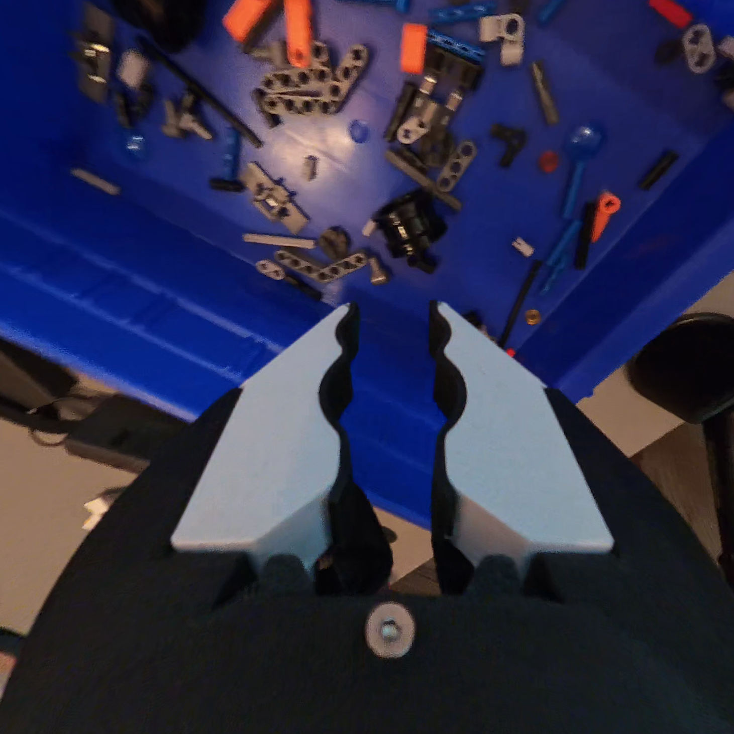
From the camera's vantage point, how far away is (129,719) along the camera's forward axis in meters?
0.046

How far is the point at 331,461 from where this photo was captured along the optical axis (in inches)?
3.04

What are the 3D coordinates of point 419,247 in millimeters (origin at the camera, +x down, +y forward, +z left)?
(-54, 179, -25)

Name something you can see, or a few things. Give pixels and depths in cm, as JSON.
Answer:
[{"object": "blue bin", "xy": [130, 300], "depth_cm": 19.0}, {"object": "black round hub", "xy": [407, 224], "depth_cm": 17.3}, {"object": "bent grey beam", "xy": [324, 269], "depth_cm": 21.8}]

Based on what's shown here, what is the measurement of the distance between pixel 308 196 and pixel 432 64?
0.269ft

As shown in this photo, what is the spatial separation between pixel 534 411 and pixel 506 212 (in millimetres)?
133

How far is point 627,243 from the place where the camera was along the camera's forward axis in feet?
0.561

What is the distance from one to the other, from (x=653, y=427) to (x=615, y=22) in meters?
0.215

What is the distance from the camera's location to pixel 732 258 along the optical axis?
5.15 inches

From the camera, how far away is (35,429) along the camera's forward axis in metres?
0.409

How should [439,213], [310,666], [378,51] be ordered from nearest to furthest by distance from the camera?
[310,666] < [378,51] < [439,213]

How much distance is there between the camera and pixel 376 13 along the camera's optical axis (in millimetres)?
153

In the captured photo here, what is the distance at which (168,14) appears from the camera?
6.01 inches

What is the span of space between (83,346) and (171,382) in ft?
0.115

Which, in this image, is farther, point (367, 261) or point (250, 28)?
point (367, 261)

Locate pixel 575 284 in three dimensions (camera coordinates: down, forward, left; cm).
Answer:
(-4.3, 19.7, -10.8)

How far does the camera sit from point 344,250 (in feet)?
0.698

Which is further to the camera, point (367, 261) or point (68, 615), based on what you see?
point (367, 261)
